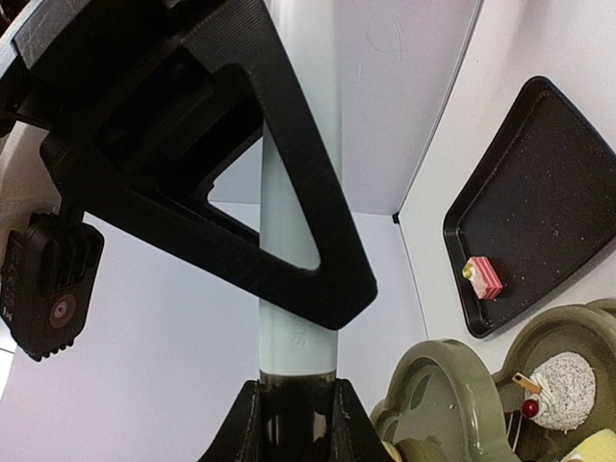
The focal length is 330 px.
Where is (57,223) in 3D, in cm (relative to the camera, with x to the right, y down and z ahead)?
(-8.5, -0.1, 9.4)

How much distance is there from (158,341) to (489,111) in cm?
73.9

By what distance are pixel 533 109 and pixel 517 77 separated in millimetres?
66

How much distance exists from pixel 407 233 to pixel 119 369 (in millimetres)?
725

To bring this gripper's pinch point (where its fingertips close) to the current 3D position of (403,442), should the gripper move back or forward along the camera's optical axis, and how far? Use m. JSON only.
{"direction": "forward", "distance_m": 0.091}

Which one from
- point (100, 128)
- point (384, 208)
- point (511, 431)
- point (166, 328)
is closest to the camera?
point (100, 128)

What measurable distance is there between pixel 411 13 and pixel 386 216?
55.1 cm

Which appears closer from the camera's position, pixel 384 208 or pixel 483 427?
pixel 483 427

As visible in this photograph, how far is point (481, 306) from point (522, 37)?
42.9 centimetres

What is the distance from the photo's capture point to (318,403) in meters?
0.080

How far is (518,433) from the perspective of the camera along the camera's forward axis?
7.34 inches

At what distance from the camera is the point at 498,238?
43.8 centimetres

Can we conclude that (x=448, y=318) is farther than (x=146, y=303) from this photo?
No

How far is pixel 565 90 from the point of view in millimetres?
289

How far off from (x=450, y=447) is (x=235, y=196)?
2.561 feet

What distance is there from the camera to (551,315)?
0.187 meters

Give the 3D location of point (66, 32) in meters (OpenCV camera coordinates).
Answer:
(-0.048, -0.040, 0.048)

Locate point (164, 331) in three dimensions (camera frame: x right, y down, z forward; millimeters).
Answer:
(-269, 211, 598)

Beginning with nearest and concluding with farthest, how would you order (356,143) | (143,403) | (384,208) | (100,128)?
(100,128)
(143,403)
(356,143)
(384,208)

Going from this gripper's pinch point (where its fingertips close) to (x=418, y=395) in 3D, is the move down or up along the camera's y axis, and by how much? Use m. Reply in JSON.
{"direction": "down", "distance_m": 0.056}

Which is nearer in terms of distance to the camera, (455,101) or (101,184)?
(101,184)

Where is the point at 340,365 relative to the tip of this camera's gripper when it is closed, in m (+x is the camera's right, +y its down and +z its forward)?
(0.082, 0.220, 0.508)

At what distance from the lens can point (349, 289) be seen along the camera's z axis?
0.075 metres

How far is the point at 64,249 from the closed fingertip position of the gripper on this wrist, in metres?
0.092

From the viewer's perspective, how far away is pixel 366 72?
0.619 m

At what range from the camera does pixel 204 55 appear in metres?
0.061

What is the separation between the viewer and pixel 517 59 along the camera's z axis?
0.375 meters
